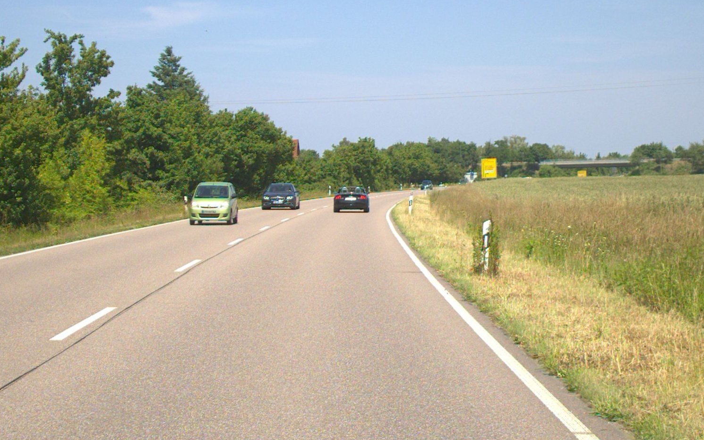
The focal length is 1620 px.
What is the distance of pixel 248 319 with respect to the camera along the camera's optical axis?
58.9 feet

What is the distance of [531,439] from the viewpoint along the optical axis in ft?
32.0

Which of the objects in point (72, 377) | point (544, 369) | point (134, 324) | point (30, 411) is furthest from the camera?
point (134, 324)

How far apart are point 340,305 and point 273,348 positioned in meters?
4.95

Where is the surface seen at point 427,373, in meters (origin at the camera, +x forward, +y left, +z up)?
(13.17, -0.61, -1.24)

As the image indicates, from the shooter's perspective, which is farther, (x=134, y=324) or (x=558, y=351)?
(x=134, y=324)

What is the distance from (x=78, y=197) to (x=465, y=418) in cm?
5223

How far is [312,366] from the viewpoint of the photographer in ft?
44.3

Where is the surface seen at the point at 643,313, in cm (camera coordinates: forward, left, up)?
(1919, -344, -109)

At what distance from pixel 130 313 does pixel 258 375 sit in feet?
20.0

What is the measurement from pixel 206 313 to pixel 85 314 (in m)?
1.39

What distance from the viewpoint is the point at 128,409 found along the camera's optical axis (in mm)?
10830

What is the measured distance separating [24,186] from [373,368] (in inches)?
1539

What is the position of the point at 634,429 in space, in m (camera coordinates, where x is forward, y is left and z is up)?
(10.03, -1.74, -1.29)

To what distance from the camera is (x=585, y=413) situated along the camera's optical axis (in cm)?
1078

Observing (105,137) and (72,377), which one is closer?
(72,377)

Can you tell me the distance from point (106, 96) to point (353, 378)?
210 feet

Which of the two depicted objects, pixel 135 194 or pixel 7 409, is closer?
pixel 7 409

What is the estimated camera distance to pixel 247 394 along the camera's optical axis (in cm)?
1165

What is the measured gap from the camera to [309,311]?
1898cm

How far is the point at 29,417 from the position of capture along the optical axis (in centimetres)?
1048

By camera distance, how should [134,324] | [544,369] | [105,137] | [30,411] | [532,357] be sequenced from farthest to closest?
[105,137], [134,324], [532,357], [544,369], [30,411]

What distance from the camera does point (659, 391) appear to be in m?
11.3
